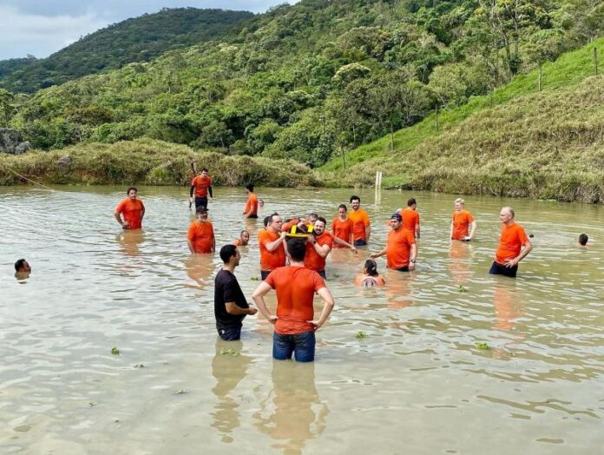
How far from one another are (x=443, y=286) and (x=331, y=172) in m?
40.0

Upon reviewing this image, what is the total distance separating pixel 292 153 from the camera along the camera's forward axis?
65.9 metres

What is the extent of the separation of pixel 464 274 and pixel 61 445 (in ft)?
31.9

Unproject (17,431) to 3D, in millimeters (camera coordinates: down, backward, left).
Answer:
(1896, -5574, 2648)

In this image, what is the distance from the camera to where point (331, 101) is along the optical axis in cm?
7075

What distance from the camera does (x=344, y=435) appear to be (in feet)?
18.2

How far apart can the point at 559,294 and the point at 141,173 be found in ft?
121

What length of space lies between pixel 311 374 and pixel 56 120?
73.4 m

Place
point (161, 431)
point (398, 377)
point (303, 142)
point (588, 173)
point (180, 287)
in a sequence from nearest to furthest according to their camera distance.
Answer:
point (161, 431) → point (398, 377) → point (180, 287) → point (588, 173) → point (303, 142)

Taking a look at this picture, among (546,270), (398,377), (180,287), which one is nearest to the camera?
(398,377)

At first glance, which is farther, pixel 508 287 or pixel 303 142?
pixel 303 142

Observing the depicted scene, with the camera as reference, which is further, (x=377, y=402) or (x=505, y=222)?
(x=505, y=222)

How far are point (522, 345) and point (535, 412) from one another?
7.42ft

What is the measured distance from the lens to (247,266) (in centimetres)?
1400

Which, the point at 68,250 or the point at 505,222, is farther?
the point at 68,250

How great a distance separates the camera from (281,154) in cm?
6556

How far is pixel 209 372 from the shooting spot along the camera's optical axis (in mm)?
7125

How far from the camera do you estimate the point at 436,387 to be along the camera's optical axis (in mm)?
6699

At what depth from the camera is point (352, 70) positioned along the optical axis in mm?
74125

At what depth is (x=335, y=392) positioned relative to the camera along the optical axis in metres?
6.55

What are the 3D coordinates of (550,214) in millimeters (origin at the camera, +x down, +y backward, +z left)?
(-556, -26422, -10979)

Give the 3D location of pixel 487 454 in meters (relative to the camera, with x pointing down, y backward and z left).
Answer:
(1.96, -5.17, -1.60)

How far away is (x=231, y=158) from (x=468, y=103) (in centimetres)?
2791
